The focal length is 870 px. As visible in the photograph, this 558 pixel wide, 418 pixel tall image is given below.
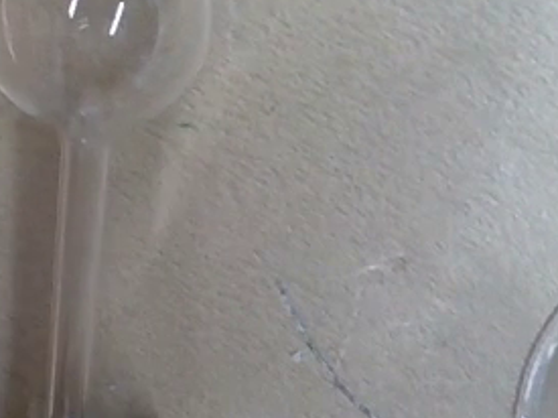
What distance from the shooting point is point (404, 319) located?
0.473 feet

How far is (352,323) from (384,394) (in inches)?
0.56

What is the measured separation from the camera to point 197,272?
13.9 centimetres

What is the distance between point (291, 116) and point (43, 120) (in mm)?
37

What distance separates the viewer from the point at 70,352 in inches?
5.57

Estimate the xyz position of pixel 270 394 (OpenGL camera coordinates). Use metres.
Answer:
(-0.002, -0.031, -0.146)

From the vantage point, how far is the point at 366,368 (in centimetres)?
14.6

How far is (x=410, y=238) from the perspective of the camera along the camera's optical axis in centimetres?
14.1

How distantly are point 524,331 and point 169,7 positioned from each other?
0.075 metres

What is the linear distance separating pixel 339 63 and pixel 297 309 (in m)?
0.039

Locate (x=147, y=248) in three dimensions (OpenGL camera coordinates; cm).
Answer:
(-2.1, -0.6, -13.7)

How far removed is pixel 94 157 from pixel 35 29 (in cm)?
2.1

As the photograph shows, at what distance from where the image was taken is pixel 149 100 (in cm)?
13.1

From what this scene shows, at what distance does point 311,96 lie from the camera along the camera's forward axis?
13.3cm

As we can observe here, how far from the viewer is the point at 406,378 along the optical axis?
147 millimetres

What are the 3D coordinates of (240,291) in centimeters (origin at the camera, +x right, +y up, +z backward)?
(-0.7, -1.3, -14.1)

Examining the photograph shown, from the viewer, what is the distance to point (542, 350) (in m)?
0.147
